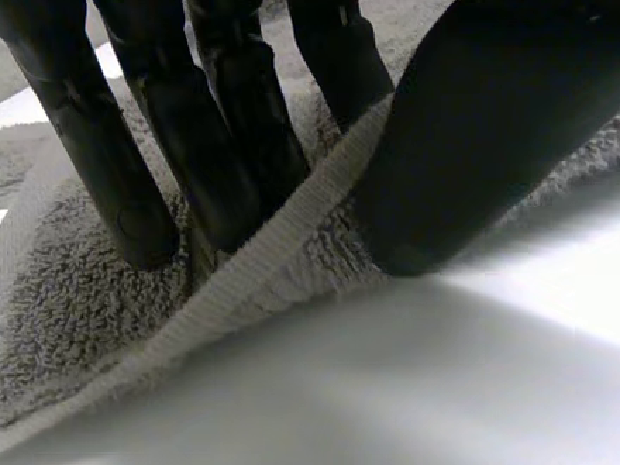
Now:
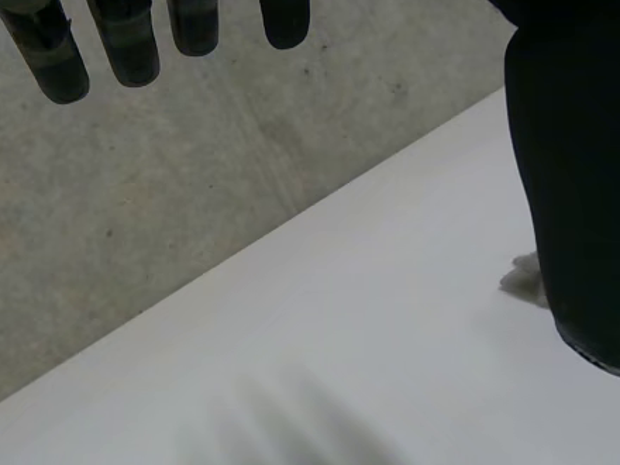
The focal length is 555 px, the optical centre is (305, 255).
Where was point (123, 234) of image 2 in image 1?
out of view
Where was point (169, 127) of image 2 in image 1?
out of view
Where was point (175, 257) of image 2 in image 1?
out of view
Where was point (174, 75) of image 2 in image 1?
out of view
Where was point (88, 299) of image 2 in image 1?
out of view
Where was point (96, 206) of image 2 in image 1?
out of view
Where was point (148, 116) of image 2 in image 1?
out of view
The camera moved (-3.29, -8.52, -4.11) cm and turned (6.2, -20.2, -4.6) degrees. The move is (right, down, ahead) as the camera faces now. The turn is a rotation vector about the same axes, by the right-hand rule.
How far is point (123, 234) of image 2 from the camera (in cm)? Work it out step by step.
Same point in image 1: out of view, so can't triangulate
Depth by eye ≈ 64.2 cm
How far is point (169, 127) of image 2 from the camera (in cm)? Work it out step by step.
Same point in image 1: out of view, so can't triangulate
Depth by eye ≈ 64.4 cm
